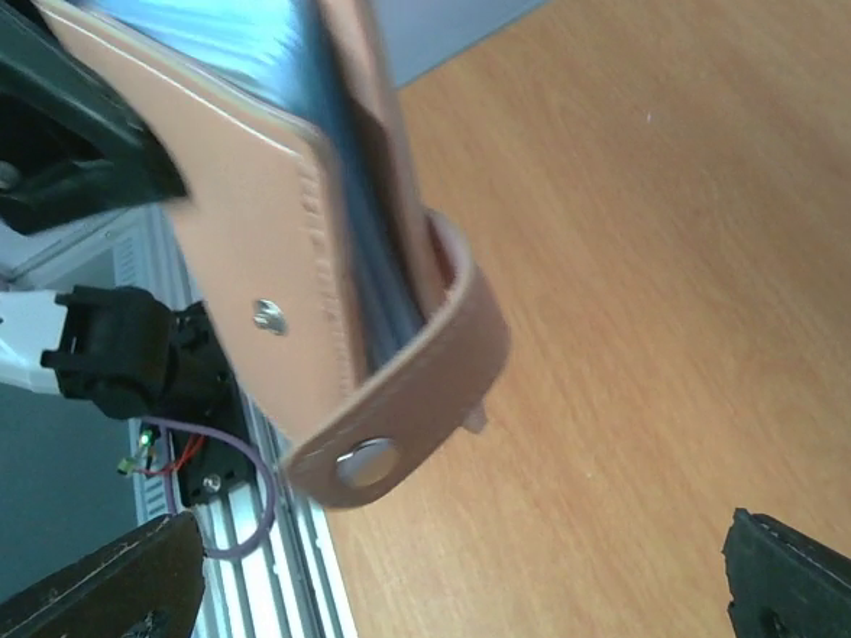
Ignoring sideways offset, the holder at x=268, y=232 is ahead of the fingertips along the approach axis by 2 cm.
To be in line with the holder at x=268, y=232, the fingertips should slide 3 cm to the left.
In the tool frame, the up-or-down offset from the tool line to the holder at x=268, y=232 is 5 cm up.
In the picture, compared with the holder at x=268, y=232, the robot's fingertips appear lower.
